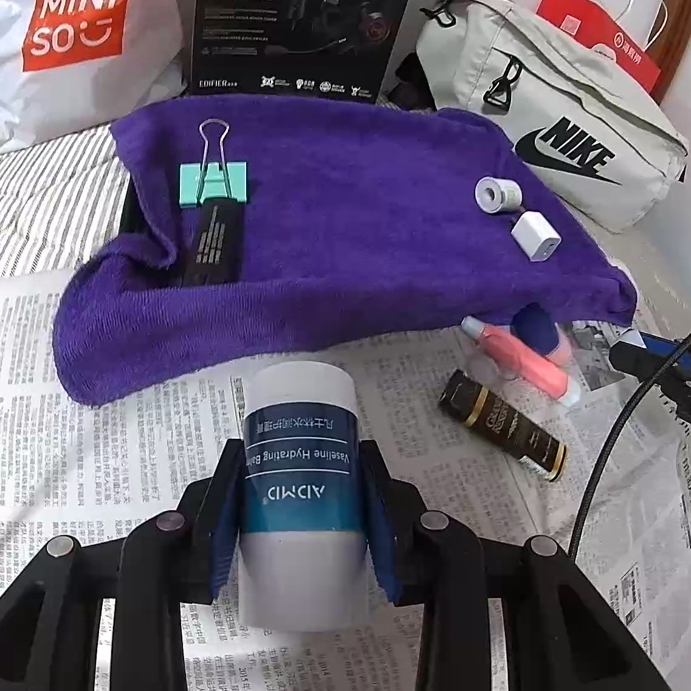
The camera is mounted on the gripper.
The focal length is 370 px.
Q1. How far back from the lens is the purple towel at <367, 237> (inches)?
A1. Somewhere near 8.5in.

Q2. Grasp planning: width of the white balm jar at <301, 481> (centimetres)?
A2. 3.1cm wide.

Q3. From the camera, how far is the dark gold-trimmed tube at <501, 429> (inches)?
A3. 6.2in, roughly.

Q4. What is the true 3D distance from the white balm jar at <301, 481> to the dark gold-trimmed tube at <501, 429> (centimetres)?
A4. They're about 11.8cm apart.

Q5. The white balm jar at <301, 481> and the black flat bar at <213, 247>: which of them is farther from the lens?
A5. The black flat bar is deeper.

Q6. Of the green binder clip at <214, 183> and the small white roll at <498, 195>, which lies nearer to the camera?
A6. Pretty sure it's the green binder clip.

